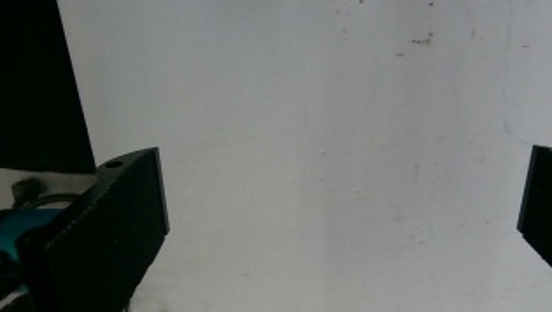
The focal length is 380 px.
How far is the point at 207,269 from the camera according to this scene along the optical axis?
1.039ft

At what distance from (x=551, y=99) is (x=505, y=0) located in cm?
8.0

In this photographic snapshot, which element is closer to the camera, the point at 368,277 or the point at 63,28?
the point at 63,28

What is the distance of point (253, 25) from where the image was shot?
25.2 cm

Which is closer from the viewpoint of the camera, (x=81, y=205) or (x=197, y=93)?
(x=81, y=205)

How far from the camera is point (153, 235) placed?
3.84 inches

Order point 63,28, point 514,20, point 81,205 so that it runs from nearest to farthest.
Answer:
point 81,205 < point 514,20 < point 63,28

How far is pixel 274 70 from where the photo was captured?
0.857 feet

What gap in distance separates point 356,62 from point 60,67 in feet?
0.70

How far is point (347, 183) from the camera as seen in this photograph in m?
0.29

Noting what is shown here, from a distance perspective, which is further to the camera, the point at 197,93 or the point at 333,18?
the point at 197,93

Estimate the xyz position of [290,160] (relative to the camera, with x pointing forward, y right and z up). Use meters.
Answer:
(0.283, 0.011, -0.003)

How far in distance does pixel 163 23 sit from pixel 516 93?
0.25m

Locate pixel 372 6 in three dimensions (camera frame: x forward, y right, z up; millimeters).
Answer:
(245, 64, 100)

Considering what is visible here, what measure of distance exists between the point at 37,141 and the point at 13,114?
36 mm

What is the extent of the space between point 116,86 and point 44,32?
6.3 centimetres

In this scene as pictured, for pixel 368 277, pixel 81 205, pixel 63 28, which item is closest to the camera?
pixel 81 205

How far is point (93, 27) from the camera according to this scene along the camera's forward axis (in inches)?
10.14

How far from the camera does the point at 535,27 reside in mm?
245

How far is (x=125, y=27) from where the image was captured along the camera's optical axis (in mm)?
256

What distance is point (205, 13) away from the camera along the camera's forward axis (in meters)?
0.25

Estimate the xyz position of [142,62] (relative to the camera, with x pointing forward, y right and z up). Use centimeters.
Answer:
(26.4, -9.1, 6.4)

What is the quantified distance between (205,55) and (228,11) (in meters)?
0.03
